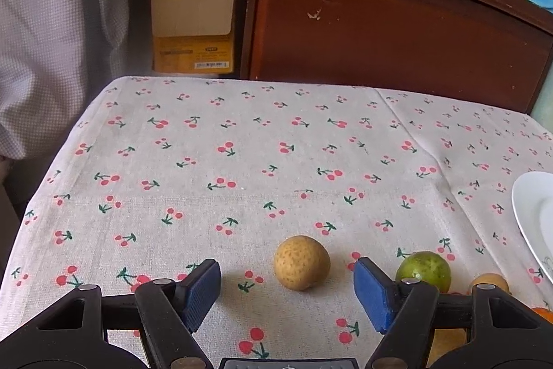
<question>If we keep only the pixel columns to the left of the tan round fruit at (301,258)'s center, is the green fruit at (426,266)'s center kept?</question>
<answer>no</answer>
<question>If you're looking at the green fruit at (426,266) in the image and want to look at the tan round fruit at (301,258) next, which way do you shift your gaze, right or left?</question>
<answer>left</answer>
